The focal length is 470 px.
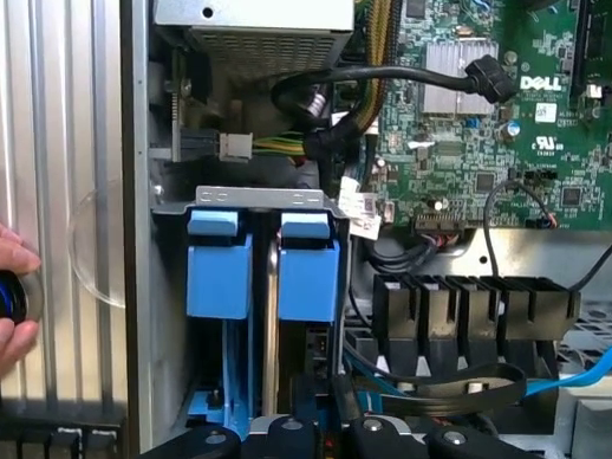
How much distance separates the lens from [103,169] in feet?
1.03

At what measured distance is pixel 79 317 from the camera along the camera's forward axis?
0.33 meters

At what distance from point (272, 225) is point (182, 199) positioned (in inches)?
1.42

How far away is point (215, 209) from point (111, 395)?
248 mm

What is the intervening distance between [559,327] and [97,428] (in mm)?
301

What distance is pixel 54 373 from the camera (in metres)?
0.34

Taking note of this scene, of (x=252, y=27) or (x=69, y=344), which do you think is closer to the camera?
(x=252, y=27)

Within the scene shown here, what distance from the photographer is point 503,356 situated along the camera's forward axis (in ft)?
0.81

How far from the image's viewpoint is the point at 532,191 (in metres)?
0.31

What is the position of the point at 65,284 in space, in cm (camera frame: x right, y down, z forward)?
(-17.2, 3.9, 32.5)

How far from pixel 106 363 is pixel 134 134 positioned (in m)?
0.25

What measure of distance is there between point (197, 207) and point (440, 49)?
0.20 meters

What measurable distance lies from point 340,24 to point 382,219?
17.4 centimetres

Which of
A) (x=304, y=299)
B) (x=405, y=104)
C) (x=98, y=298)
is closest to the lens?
(x=304, y=299)

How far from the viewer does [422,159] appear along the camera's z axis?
0.977 feet

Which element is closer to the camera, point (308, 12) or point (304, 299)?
point (308, 12)

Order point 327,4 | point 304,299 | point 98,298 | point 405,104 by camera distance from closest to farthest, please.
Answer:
point 327,4 → point 304,299 → point 405,104 → point 98,298

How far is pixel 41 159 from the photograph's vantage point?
310 mm

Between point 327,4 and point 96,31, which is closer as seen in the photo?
point 327,4

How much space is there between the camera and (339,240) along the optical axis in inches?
6.63

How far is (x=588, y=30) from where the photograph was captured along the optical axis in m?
0.28

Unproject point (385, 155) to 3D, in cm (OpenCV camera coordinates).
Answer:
(5.1, -4.7, 29.8)

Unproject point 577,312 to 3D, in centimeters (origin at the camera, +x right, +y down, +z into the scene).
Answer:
(13.9, 4.3, 24.4)
